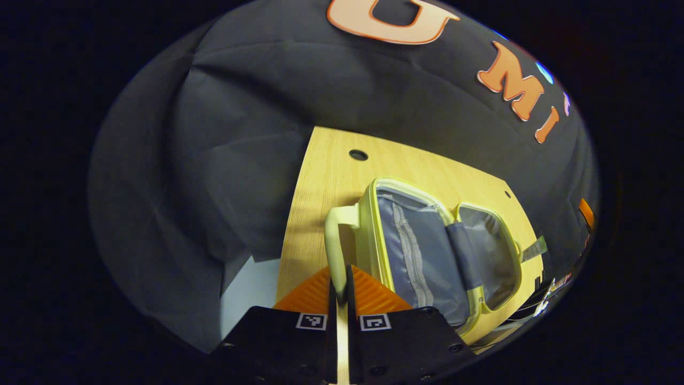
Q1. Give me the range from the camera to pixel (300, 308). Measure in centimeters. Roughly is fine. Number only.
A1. 7

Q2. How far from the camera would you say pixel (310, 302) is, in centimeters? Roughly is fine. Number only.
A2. 8

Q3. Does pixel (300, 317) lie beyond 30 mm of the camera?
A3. Yes.

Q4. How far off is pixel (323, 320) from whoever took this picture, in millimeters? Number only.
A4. 58

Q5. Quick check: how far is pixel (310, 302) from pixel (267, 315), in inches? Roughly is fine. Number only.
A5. 1

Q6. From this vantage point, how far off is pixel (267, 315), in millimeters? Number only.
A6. 55

